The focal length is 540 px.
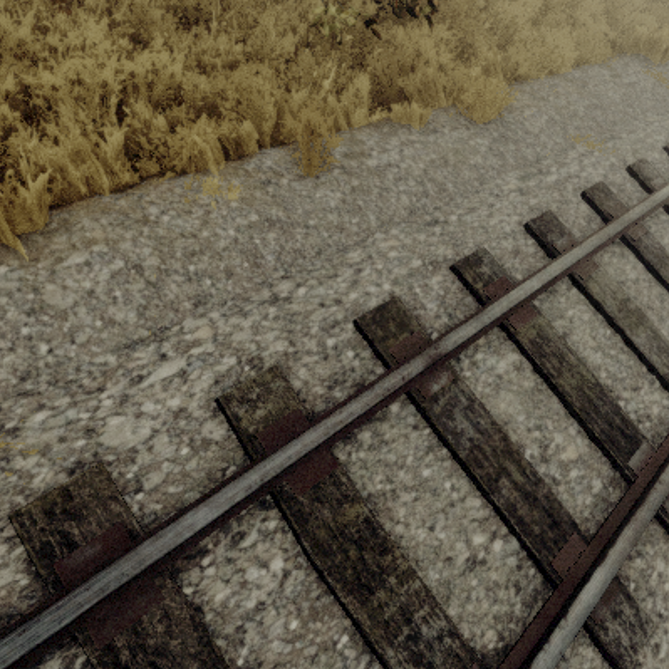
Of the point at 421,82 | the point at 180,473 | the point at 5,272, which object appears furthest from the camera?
the point at 421,82

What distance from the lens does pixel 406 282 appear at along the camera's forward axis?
3.84 m

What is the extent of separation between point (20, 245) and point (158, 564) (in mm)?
1940

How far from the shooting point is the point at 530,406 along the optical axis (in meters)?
3.71

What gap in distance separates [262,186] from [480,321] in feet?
6.18

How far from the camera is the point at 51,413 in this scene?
2.69 meters

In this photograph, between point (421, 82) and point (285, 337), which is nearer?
point (285, 337)

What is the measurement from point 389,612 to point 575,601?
1029mm

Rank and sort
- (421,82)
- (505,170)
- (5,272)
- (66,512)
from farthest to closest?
(421,82) > (505,170) > (5,272) > (66,512)

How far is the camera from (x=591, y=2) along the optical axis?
818cm

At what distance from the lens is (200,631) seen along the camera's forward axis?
2.41 meters

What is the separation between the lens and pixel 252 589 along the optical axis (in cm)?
261

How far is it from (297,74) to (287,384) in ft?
11.2

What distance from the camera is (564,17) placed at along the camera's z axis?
7.72 metres

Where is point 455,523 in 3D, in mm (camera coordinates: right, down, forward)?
(692, 1074, 3117)

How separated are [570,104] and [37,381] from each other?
6.35m

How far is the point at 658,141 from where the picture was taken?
633cm

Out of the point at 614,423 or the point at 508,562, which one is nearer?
the point at 508,562

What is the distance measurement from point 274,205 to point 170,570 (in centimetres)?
249

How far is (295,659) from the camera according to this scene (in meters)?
2.54

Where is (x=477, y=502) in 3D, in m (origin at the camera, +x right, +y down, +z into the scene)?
(0.85, 0.99, 3.24)

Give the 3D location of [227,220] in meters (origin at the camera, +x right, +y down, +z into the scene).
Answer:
(-0.75, -0.80, 3.72)

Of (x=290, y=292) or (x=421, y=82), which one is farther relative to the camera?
(x=421, y=82)
